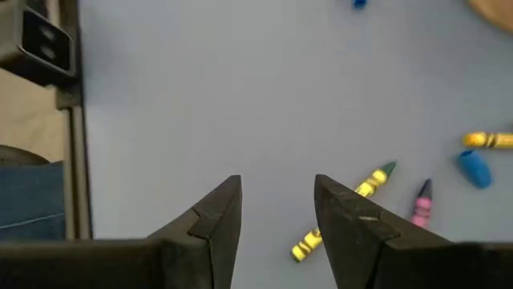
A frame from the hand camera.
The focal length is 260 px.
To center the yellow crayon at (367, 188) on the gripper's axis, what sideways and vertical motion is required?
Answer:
Move the gripper 6.1 cm right and 3.0 cm down.
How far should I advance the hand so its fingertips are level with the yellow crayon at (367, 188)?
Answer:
5.1 cm in the pointing direction.
